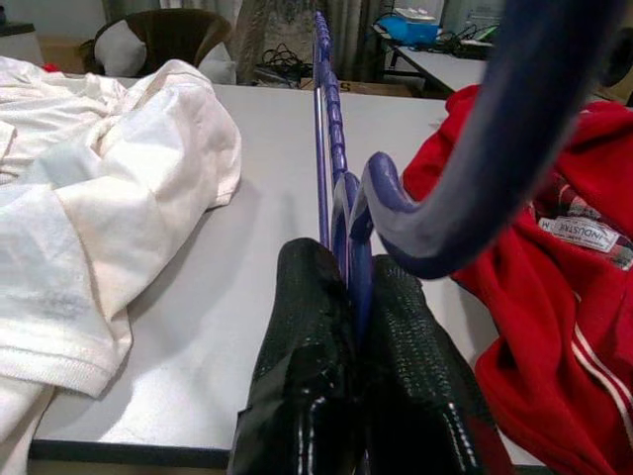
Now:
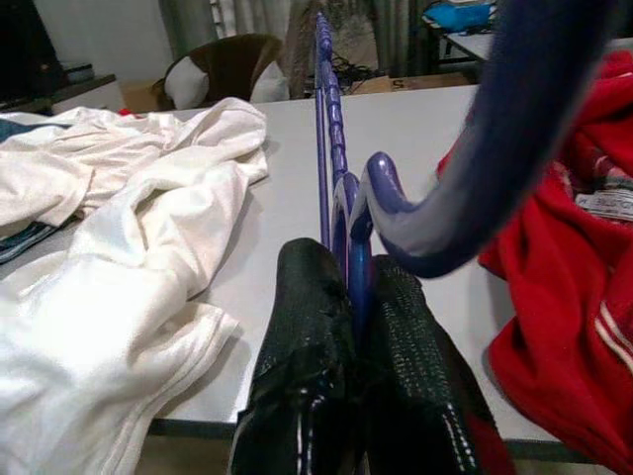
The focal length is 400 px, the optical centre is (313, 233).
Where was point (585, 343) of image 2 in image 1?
[565, 367]
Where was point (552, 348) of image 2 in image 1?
[539, 371]
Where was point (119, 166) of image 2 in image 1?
[48, 130]
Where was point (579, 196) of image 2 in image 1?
[542, 220]
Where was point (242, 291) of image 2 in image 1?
[201, 289]
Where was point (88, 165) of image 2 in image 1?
[8, 123]
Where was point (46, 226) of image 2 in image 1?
out of view
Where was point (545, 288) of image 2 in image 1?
[525, 308]
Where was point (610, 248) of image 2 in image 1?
[579, 273]
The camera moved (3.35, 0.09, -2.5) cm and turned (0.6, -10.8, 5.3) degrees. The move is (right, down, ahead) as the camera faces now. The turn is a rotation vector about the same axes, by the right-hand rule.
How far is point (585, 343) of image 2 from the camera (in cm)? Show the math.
Same point in image 1: (565, 367)
Lens distortion: small
Without the rotation = (565, 367) rotated by (-0.6, 10.8, -5.3) degrees = (702, 362)
Disparity in x = 702 - 585 = 117 px
Pixels from centre = 702 - 313 = 389 px
Depth = (focal length * move right - pixels from centre * move ahead) / disparity = (400 * 3.35 - 389 * (-2.5)) / 117 = (1340 - (-972.5)) / 117 = 2312.5 / 117 = 19.8 cm
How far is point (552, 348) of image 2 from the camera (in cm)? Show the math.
Same point in image 1: (539, 371)
Lens distortion: small
Without the rotation = (539, 371) rotated by (-0.6, 10.8, -5.3) degrees = (668, 368)
Disparity in x = 668 - 552 = 116 px
Pixels from centre = 668 - 313 = 355 px
Depth = (focal length * move right - pixels from centre * move ahead) / disparity = (400 * 3.35 - 355 * (-2.5)) / 116 = (1340 - (-887.5)) / 116 = 2227.5 / 116 = 19.2 cm
